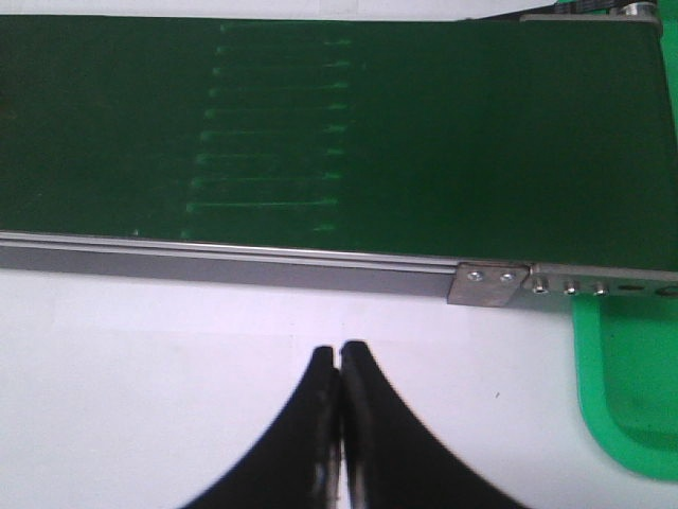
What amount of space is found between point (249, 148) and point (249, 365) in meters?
0.129

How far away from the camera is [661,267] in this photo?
0.815 feet

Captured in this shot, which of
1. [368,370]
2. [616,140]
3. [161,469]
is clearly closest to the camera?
[368,370]

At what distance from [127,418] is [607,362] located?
0.280 metres

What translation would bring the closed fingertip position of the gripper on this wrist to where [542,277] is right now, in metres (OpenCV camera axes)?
(0.099, -0.015, 0.141)

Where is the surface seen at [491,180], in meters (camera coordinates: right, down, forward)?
(0.081, -0.032, 0.273)

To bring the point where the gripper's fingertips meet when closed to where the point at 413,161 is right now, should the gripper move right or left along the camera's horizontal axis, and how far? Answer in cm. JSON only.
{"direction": "right", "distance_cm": 3.9}

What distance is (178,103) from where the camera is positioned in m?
0.307

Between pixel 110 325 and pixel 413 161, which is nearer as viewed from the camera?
pixel 413 161

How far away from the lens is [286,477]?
0.221 feet

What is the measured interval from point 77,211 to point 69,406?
12.1 centimetres

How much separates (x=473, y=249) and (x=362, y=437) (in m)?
0.194

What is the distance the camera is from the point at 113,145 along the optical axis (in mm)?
299

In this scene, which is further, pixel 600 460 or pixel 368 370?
pixel 600 460

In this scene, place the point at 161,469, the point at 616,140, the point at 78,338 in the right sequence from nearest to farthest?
1. the point at 616,140
2. the point at 161,469
3. the point at 78,338

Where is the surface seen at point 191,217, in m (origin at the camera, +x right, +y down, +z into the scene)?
(-0.077, -0.013, 0.278)

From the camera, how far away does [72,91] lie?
0.316 meters

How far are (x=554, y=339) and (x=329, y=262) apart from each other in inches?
5.67

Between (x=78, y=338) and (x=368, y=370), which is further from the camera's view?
(x=78, y=338)

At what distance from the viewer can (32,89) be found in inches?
12.54

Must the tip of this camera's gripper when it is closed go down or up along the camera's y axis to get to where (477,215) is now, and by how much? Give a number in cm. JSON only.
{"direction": "up", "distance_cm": 4.5}

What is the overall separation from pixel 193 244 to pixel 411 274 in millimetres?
135

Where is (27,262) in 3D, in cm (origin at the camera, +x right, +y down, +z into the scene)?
(-20.8, 1.4, 35.4)

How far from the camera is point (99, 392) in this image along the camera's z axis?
31.8 centimetres

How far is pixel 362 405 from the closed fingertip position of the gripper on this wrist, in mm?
31

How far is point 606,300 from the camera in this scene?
1.024 feet

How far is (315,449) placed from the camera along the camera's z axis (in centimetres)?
7.4
